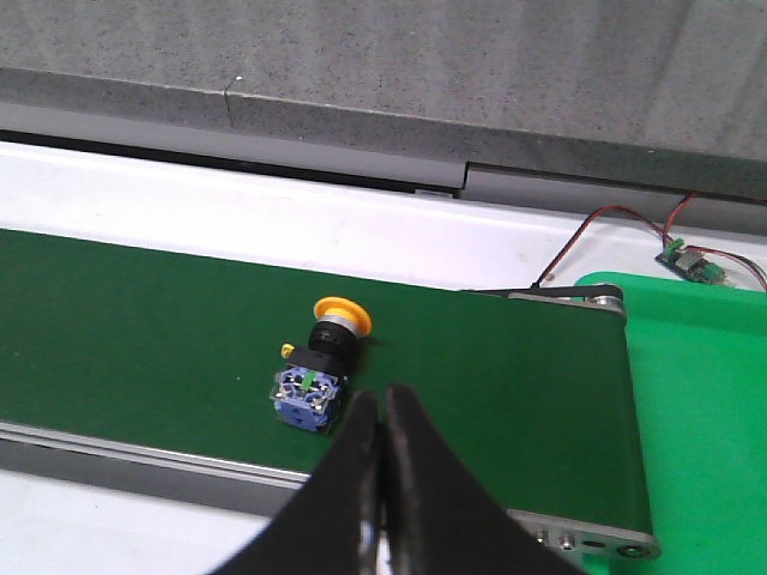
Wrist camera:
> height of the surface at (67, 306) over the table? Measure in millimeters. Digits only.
63
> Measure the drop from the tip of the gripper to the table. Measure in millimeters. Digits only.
262
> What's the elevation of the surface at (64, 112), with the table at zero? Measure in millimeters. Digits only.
45
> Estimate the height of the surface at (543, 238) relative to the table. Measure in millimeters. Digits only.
0
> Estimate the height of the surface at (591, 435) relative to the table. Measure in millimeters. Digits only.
64
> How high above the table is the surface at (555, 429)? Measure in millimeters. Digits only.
63
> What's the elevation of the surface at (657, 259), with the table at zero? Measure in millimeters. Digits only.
0
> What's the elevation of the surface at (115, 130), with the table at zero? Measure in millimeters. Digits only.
30
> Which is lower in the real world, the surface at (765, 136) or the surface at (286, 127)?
surface at (286, 127)
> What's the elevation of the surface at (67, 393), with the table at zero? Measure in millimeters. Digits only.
62
